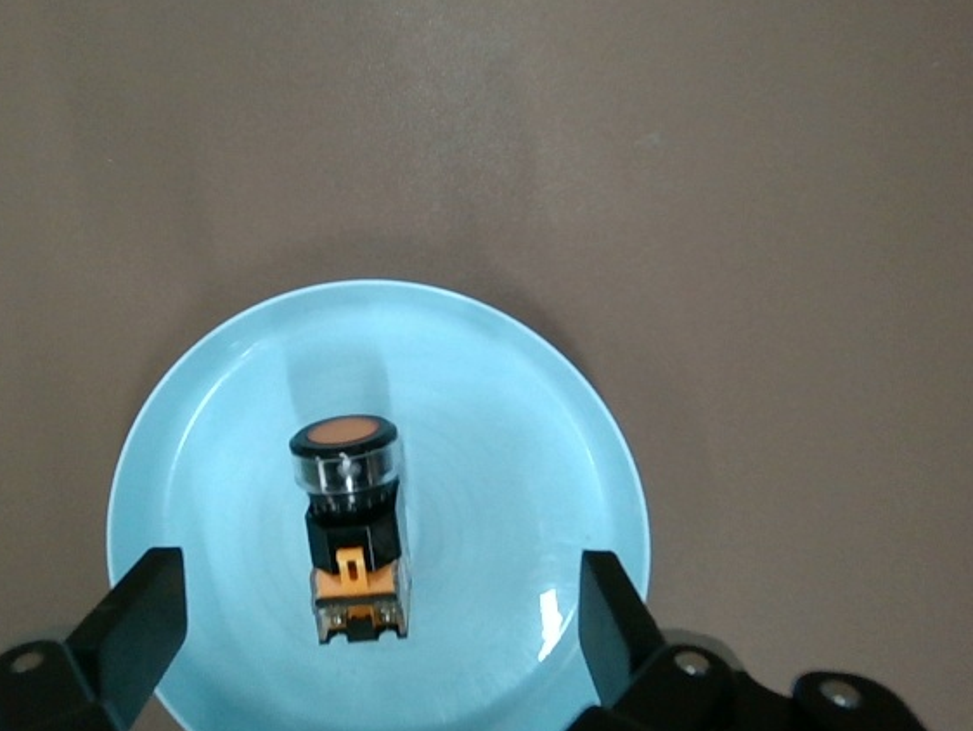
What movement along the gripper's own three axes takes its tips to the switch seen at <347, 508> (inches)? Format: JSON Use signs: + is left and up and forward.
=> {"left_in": 0.5, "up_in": 0.1, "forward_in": 1.8}
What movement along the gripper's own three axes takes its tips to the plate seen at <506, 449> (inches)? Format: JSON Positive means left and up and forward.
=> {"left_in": -1.5, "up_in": 0.6, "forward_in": 2.9}
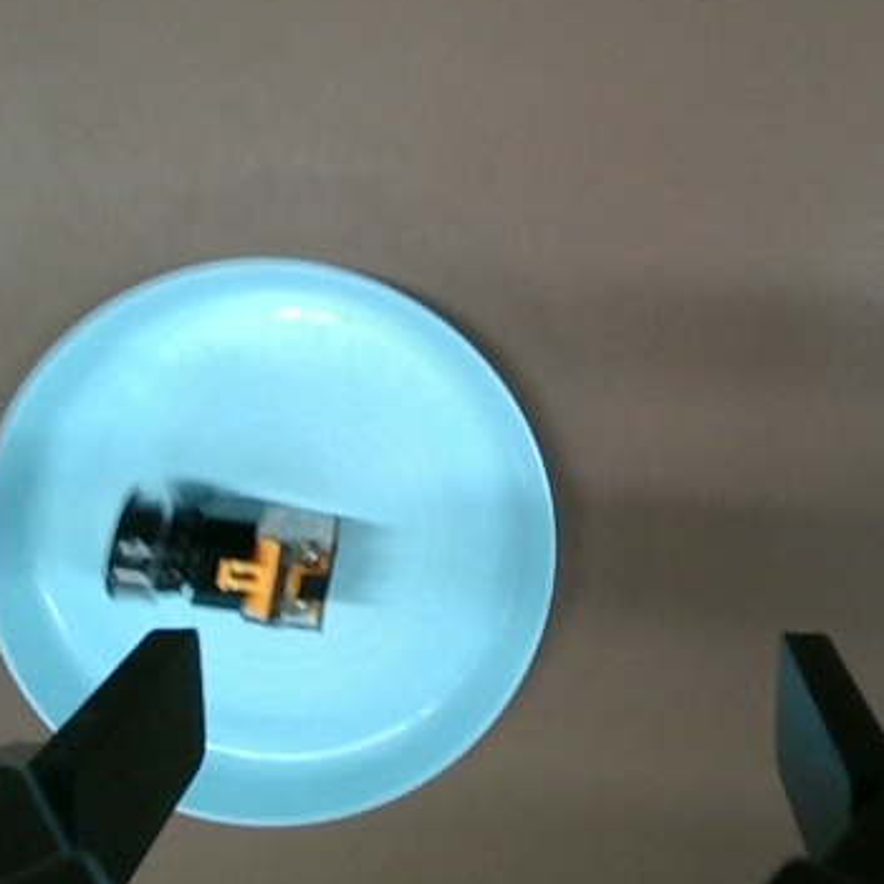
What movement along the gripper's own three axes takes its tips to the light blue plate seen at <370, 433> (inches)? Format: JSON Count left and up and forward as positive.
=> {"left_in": 2.0, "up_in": 0.3, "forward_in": 6.5}
